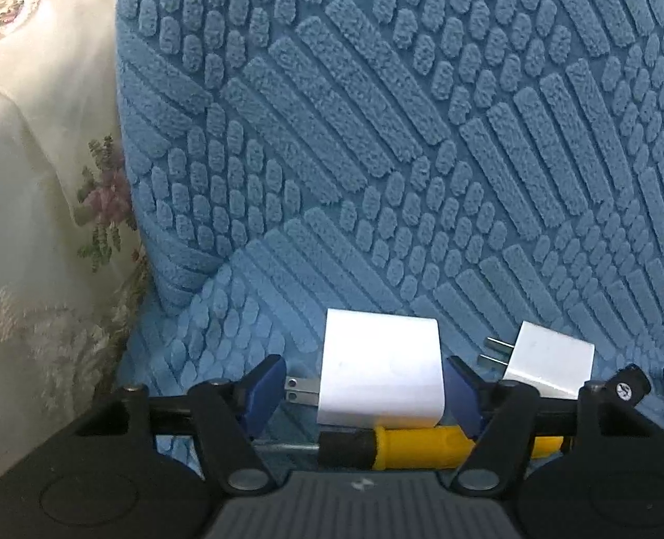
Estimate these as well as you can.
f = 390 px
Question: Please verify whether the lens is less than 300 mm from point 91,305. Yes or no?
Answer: Yes

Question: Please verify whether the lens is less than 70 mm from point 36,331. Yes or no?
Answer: No

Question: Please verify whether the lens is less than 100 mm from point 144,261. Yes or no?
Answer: No

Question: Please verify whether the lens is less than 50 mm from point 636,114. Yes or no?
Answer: No

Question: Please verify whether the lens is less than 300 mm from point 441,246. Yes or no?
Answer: Yes

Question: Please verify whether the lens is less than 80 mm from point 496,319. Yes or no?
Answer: No

